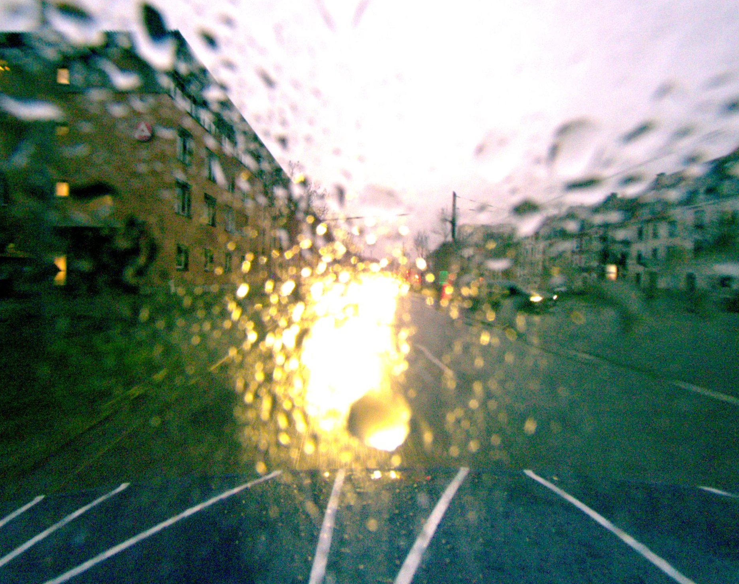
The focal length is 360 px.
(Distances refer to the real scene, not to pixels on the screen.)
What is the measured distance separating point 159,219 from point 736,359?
22.4 metres

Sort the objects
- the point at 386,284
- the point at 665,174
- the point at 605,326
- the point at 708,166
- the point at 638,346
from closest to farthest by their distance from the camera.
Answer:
the point at 638,346
the point at 605,326
the point at 386,284
the point at 708,166
the point at 665,174

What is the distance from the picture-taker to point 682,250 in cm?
4806

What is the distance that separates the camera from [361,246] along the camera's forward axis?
6062 centimetres

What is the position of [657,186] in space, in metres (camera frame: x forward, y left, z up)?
(57.57, -42.74, 15.87)

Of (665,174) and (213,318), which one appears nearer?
(213,318)

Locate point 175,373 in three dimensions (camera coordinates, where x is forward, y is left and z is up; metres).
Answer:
(5.71, 3.19, -1.33)

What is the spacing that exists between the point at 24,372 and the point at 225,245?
24.2m

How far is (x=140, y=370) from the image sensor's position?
5183 mm

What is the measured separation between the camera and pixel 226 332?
9761mm

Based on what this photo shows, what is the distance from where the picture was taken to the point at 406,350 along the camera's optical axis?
326 inches

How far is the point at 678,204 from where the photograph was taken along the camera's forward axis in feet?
161

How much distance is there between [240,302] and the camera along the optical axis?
18642 mm

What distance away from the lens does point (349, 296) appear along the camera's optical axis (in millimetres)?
16626

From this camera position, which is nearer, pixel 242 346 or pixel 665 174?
pixel 242 346

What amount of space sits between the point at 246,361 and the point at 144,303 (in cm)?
1125

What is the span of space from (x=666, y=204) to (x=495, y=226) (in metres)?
42.3

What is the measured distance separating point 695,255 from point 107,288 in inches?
2390

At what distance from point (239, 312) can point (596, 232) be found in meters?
68.2

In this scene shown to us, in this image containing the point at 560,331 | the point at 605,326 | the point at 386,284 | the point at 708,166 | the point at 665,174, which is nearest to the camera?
the point at 560,331

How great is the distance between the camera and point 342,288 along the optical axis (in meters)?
15.5

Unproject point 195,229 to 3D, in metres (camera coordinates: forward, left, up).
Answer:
(22.32, 11.27, 4.02)

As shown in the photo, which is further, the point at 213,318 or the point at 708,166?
the point at 708,166
